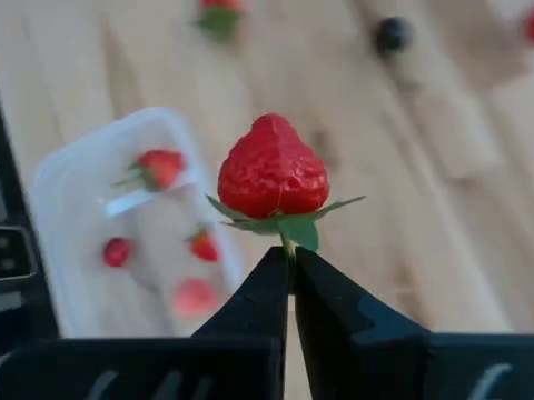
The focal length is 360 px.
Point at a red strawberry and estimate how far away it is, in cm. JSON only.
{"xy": [201, 243], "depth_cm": 26.6}
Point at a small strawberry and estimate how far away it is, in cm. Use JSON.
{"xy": [221, 17], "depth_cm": 27.8}
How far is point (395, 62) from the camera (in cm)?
27.0
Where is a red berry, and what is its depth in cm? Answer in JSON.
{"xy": [117, 248], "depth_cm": 27.8}
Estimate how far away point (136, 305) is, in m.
0.29
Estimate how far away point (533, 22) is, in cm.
24.4
